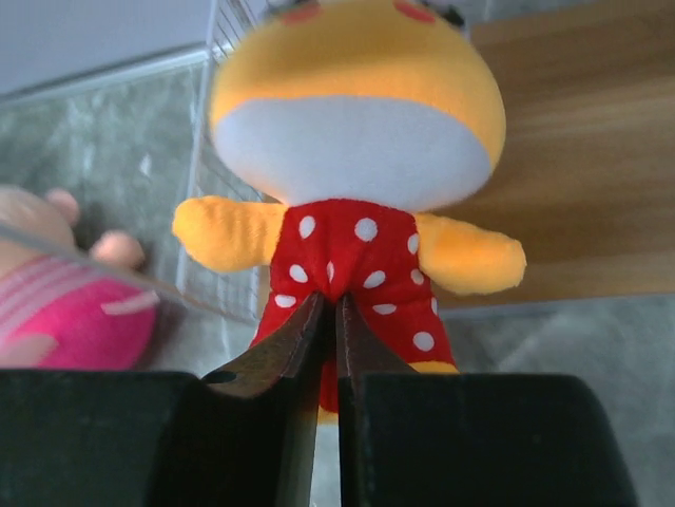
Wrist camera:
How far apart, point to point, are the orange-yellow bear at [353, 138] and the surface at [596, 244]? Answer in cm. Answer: 15.9
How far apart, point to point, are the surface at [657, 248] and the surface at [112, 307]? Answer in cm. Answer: 29.6
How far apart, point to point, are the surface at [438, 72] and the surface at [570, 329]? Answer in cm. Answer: 15.8
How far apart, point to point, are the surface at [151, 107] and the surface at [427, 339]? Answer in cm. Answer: 32.0
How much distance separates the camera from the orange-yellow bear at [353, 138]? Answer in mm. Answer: 135
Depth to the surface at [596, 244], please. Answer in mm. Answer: 219
